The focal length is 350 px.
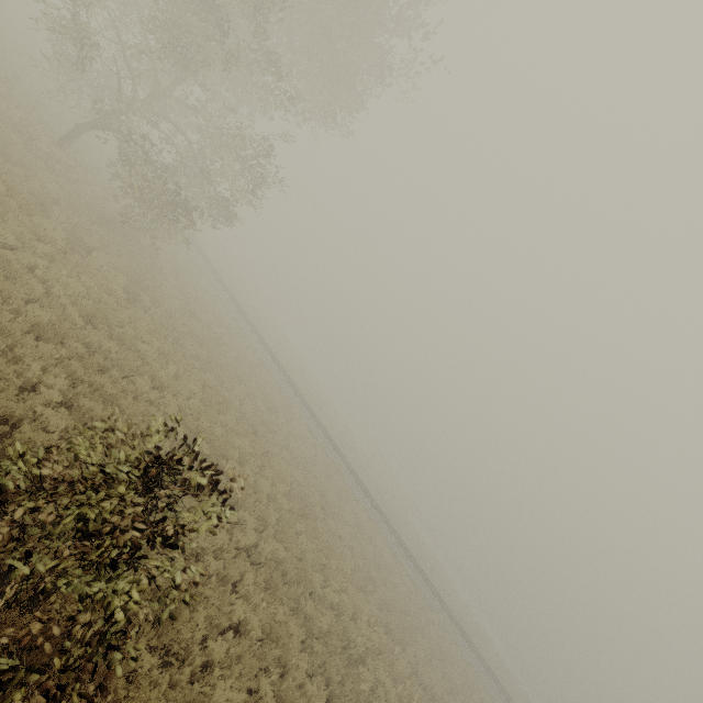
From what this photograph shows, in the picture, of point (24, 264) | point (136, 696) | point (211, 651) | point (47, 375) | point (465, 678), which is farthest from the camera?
point (465, 678)

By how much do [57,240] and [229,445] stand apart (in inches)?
316

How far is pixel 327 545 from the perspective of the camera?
580 inches

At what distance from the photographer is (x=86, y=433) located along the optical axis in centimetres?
437

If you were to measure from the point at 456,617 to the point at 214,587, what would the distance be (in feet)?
99.9

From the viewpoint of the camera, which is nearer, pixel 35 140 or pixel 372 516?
pixel 35 140

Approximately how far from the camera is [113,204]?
17.6 m

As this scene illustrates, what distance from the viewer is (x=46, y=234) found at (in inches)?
404

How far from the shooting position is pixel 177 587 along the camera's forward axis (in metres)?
4.70

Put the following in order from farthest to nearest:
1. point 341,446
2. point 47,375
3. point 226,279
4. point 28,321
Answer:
point 226,279 > point 341,446 > point 28,321 > point 47,375

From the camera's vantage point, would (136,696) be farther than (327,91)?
No

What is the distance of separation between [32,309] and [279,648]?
9279mm

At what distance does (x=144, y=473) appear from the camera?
380 centimetres

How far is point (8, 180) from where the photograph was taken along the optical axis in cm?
984

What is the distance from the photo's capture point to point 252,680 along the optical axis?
6.45m

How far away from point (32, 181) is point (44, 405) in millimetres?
9565

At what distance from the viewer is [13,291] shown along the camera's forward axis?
7258 mm

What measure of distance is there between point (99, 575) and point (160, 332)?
11.3m

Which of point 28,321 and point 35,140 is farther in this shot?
point 35,140

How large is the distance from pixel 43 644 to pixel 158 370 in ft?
26.6

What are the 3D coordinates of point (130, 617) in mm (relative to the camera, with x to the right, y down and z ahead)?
(-3161, 3804, 5020)
